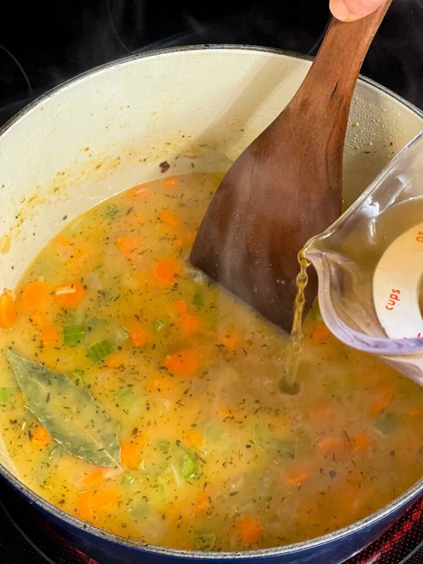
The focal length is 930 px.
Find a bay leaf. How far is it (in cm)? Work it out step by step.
Pixel: (67, 412)
Edge pixels: (6, 350), (118, 464)
Size in pixels = √((118 - 6)² + (464 - 350)²) = 160 px
True size ≈ 7.8 cm
Distance = focal length · true size / size in pixels = 930 · 7.8 / 160 = 45.3 cm
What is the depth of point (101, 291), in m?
0.505
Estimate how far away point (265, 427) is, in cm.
45.6
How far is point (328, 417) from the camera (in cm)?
46.1
